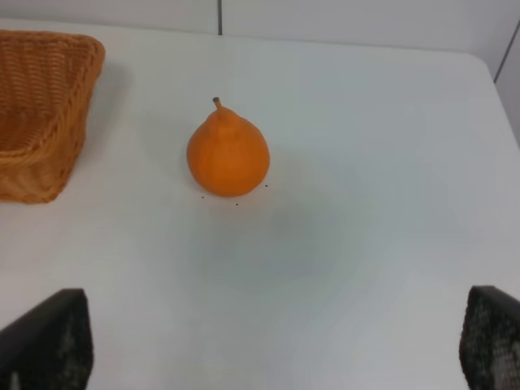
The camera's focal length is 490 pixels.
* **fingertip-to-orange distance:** 34cm
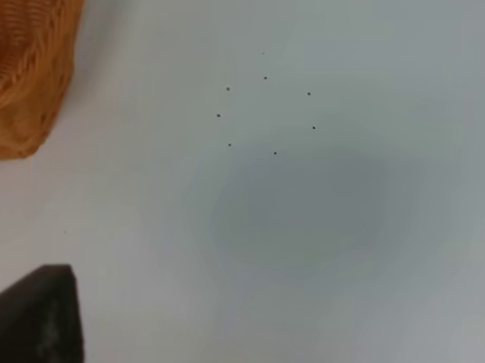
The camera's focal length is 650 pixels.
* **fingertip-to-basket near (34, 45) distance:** 38cm
